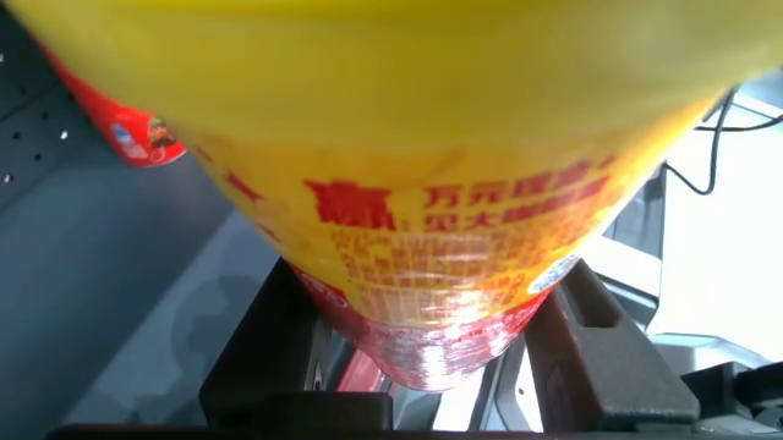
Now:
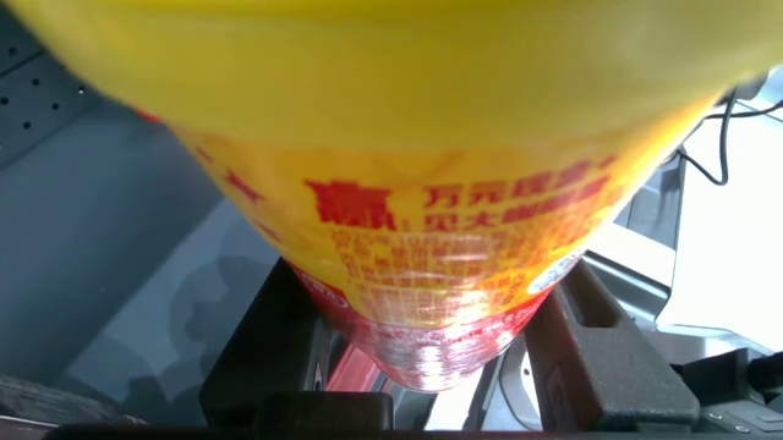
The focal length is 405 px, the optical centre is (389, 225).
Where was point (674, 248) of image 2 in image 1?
[660, 258]
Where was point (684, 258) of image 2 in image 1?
[670, 267]
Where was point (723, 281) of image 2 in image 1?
[709, 289]
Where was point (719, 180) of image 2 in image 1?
[704, 189]
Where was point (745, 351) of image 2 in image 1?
[731, 365]
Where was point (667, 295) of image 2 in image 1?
[655, 305]
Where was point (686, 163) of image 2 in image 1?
[667, 172]
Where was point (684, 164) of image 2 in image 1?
[665, 173]
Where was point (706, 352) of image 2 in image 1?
[695, 362]
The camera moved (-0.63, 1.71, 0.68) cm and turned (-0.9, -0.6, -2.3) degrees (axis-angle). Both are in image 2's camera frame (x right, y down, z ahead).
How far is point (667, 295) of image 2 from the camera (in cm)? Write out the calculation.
Match in image 1: (655, 305)
Lens distortion: small
Corrected for the turn = (655, 305) rotated by (0.9, 0.6, 2.3) degrees = (657, 310)
Shift in y = 310 - 295 = 15 px
Pixels from centre = 310 - 225 = 85 px
Depth = (focal length × move down - pixels from centre × move ahead) / shift = (405 × 1.71 - 85 × 0.68) / 15 = (692.55 - 57.8) / 15 = 634.75 / 15 = 42.3 cm
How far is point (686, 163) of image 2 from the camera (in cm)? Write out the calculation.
Match in image 1: (667, 172)
Lens distortion: small
Corrected for the turn = (667, 172) rotated by (0.9, 0.6, 2.3) degrees = (676, 177)
Shift in y = 177 - 163 = 14 px
Pixels from centre = 177 - 225 = -48 px
Depth = (focal length × move down - pixels from centre × move ahead) / shift = (405 × 1.71 - (-48) × 0.68) / 14 = (692.55 - (-32.64)) / 14 = 725.19 / 14 = 51.8 cm
